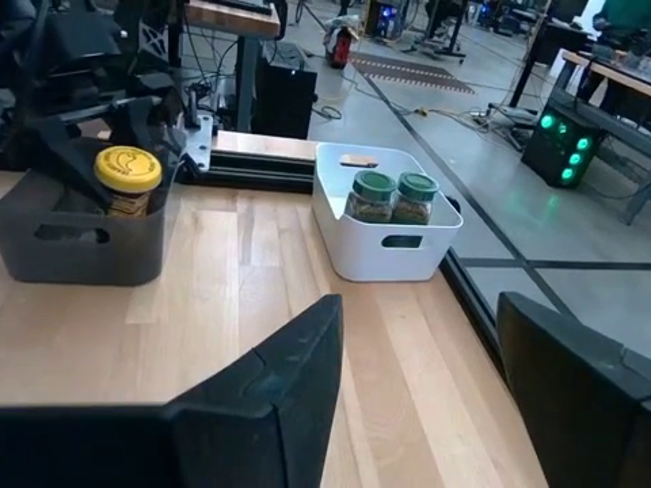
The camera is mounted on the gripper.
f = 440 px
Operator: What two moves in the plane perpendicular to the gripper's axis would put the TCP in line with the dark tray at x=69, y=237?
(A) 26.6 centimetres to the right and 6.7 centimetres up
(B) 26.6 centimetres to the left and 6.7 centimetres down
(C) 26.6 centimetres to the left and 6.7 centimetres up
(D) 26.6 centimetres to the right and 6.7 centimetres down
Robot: B
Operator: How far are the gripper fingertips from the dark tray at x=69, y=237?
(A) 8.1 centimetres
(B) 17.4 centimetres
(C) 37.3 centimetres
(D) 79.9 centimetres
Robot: C
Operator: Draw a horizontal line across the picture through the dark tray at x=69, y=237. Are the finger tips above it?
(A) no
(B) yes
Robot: A
